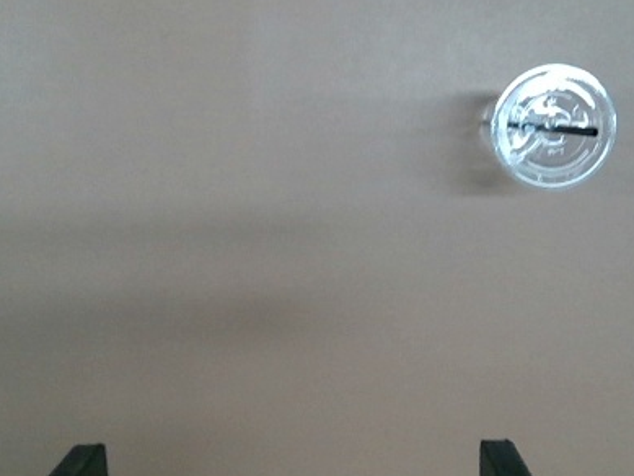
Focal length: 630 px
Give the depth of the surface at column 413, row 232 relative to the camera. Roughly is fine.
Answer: 0.65 metres
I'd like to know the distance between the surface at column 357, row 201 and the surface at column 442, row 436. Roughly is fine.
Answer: 0.27 metres
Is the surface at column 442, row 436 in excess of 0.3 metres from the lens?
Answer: yep
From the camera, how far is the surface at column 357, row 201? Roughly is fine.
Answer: 0.65 metres
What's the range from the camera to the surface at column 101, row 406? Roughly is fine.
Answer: 0.71 metres
